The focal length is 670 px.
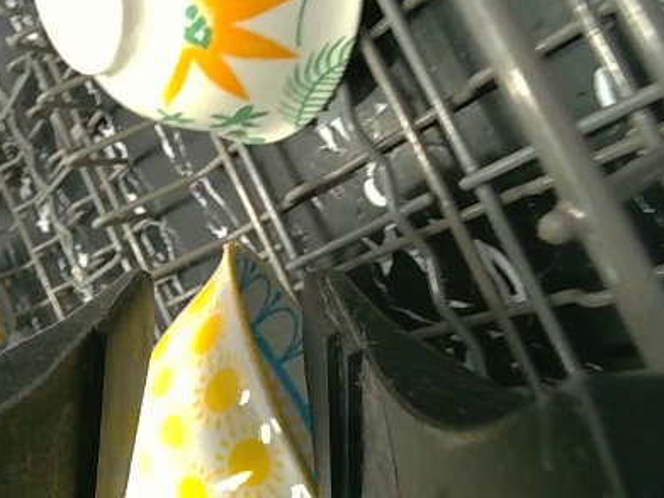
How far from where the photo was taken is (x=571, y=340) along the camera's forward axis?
18.3 cm

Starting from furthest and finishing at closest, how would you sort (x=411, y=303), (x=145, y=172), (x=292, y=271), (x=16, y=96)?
1. (x=16, y=96)
2. (x=145, y=172)
3. (x=292, y=271)
4. (x=411, y=303)

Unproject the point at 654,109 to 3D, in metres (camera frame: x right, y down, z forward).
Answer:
(0.068, -0.030, 0.147)

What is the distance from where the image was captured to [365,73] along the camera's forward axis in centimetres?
20.1

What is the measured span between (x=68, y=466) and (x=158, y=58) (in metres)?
0.114

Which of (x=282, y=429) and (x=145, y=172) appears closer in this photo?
(x=282, y=429)

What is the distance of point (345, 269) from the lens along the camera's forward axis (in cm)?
23.5

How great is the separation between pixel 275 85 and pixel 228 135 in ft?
0.105

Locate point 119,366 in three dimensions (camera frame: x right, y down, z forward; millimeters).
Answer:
(-39, 22, 122)

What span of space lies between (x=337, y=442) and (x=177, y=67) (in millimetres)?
106

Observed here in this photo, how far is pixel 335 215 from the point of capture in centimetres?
22.9

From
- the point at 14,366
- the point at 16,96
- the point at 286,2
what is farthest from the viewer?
the point at 16,96

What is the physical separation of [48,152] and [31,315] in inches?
6.91

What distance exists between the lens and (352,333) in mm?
111

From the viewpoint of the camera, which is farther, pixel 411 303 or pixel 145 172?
pixel 145 172

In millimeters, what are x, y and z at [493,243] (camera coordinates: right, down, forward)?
(44, -2, 188)

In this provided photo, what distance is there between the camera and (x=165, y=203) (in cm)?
30.9

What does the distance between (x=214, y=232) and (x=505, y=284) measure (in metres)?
0.140

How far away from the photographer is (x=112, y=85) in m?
0.189

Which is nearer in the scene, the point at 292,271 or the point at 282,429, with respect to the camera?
the point at 282,429

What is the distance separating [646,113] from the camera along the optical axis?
0.480ft

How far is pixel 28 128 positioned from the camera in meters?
0.396

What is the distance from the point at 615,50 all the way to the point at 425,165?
0.059m
